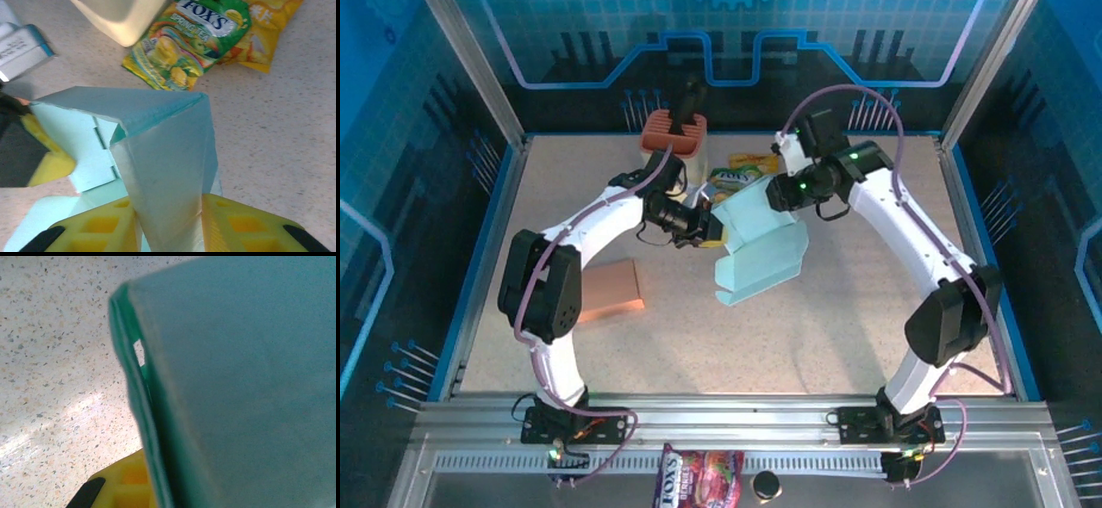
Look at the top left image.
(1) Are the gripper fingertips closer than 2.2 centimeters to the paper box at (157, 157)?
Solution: Nope
